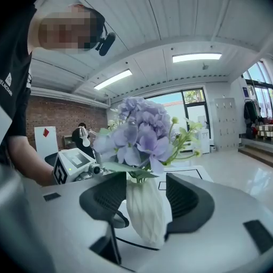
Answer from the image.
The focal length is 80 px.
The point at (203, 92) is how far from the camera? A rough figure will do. About 224 centimeters
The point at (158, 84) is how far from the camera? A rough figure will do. About 272 centimeters
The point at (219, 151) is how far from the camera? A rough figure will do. About 178 centimeters
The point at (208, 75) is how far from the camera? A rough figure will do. About 184 centimeters
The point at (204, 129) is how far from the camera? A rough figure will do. About 195 centimeters
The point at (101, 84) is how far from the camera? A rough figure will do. About 188 centimeters
